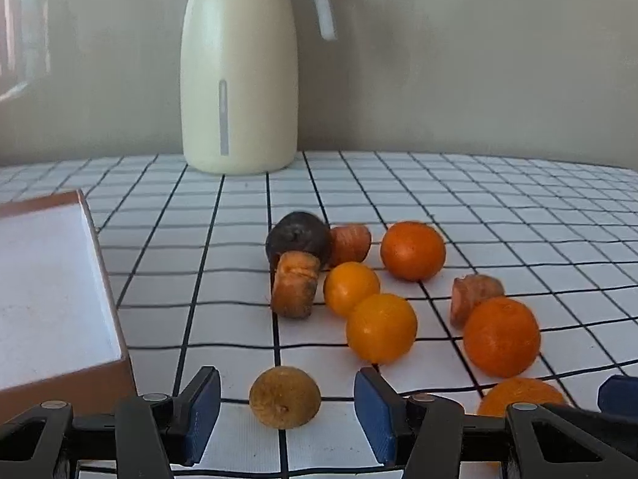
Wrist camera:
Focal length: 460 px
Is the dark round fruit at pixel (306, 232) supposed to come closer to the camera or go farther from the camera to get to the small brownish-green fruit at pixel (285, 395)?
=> Closer
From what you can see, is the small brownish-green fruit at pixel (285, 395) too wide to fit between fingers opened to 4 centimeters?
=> No
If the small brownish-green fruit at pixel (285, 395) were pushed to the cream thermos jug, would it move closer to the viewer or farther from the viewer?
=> Farther
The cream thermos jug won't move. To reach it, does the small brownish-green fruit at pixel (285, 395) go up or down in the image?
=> Up
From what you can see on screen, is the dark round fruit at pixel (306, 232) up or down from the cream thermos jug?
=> Down
